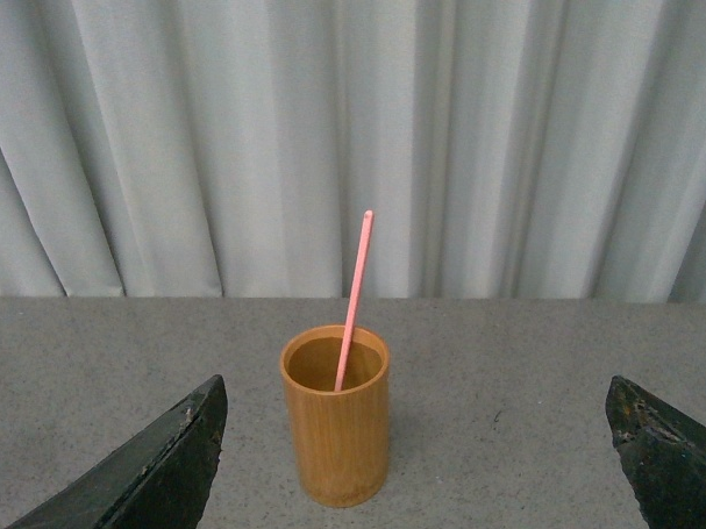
Looking down from my wrist, is the cup off to my left?
yes
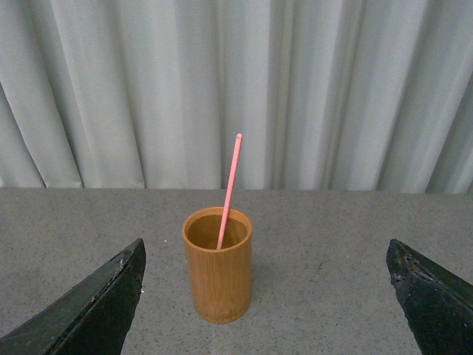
Looking down from my wrist, is the cup off to my left?
yes
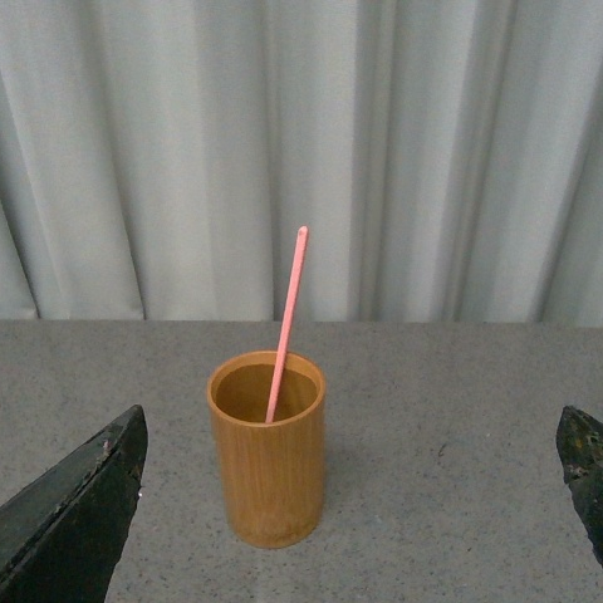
Looking down from my wrist, is the cup off to my left?
yes
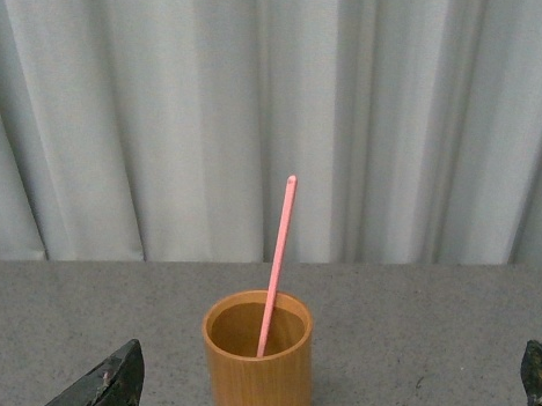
Looking down from my wrist, is the cup off to my left?
yes
